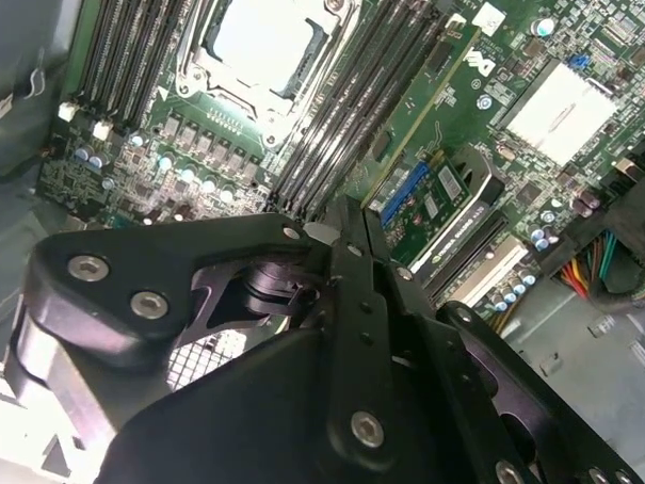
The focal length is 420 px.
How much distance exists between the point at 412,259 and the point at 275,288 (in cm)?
11.2

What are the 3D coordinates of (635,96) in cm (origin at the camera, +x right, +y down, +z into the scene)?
(17.3, -8.0, 23.0)

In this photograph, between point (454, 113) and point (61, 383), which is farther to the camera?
point (454, 113)

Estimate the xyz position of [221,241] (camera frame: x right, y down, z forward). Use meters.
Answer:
(-0.024, 0.000, 0.100)

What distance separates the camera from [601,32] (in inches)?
8.47

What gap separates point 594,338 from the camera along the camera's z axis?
23.9 centimetres

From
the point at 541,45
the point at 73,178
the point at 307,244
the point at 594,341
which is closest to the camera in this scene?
the point at 307,244

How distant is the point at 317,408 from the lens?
0.070 meters

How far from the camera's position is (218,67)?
0.228 meters

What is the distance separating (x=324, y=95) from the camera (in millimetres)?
238

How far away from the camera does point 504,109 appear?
23.8 cm

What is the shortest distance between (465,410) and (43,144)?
28.1 cm

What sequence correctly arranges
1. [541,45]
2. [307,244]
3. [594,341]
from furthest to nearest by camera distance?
[594,341] > [541,45] > [307,244]

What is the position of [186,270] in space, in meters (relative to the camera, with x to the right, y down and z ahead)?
(-0.027, 0.006, 0.085)

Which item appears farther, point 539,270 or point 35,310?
point 539,270

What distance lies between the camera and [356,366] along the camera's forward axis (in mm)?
77

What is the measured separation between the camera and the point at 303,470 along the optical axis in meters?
0.062

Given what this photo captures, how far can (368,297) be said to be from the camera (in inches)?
3.98

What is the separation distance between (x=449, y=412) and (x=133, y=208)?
0.260 metres

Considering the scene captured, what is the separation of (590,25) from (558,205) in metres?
0.103

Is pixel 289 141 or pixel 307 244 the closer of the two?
pixel 307 244

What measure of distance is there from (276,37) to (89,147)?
0.135 metres

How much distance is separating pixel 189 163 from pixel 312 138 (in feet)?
0.260
